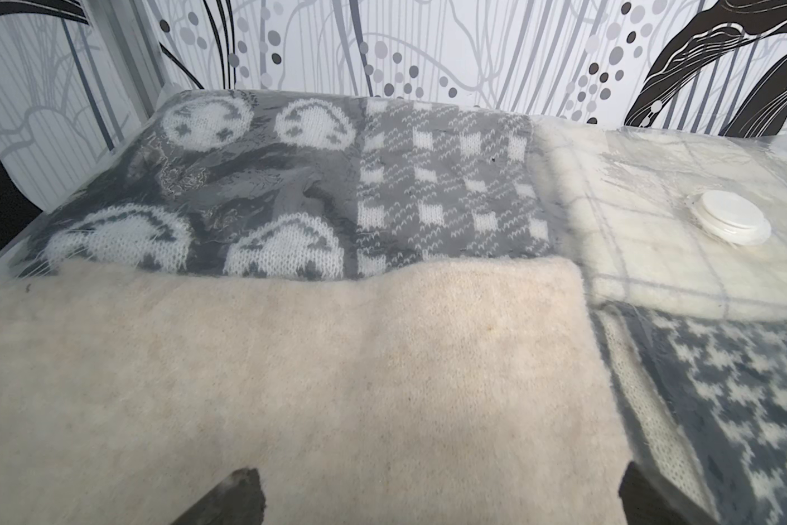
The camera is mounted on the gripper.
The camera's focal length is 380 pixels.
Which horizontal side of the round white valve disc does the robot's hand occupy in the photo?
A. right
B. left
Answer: B
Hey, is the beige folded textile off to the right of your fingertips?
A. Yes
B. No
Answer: B
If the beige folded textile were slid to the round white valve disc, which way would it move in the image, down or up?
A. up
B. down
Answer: A
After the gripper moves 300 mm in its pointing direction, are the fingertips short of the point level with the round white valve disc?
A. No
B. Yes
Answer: A
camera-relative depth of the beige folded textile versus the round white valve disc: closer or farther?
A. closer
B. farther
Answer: A
